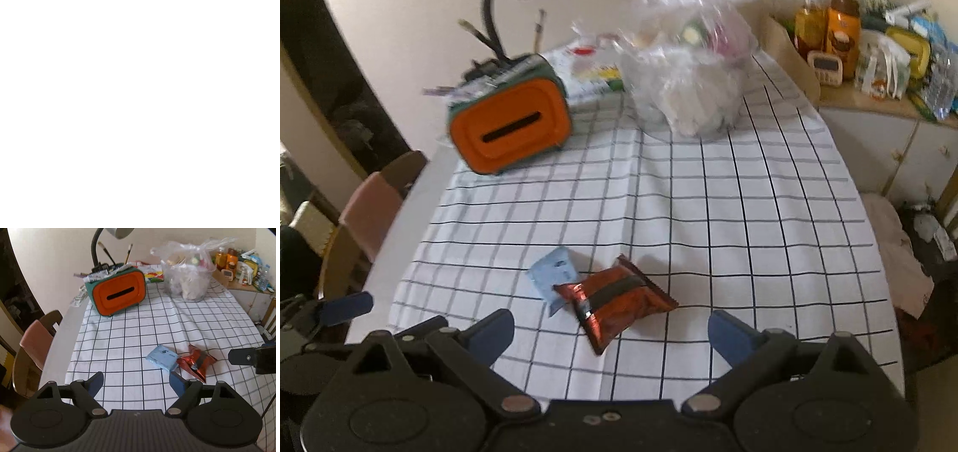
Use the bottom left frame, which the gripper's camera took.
Query: Find the depth of the white black-grid cloth at pixel (189, 324). Report lengths in millimeters. A rough figure will do.
Result: Approx. 389 mm
Query: What depth does the camera see the counter at pixel (57, 338) at? Report lengths in millimeters. A rough figure will do.
Result: Approx. 429 mm
Query: From this vantage point, how far off is the surface at (159, 443)? Report lengths in millimeters. A rough figure will do.
Result: Approx. 40 mm
Query: Estimate depth: the surface at (97, 325). Report lengths in millimeters. A rough figure will do.
Result: Approx. 437 mm
Query: Depth of the surface at (109, 252) from the viewer? Report lengths in millimeters. A rough figure will do.
Result: Approx. 637 mm
